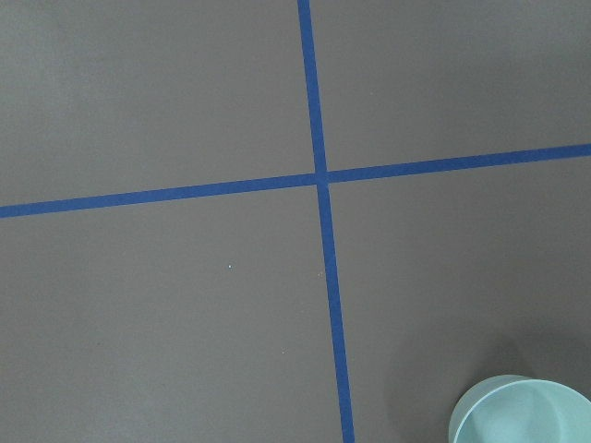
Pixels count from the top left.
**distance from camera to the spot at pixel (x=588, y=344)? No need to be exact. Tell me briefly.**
Depth: 36cm.

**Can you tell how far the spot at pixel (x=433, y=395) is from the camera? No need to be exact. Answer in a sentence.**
Its depth is about 36cm.

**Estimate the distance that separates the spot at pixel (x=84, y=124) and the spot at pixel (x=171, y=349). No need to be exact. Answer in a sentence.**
It's about 21cm.

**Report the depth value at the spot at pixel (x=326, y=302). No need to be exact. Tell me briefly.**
Close to 36cm.

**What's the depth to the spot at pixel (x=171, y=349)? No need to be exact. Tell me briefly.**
Roughly 37cm.

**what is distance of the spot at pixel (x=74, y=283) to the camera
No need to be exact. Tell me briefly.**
37cm.

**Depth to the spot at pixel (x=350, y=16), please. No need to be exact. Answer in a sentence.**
The depth is 36cm.

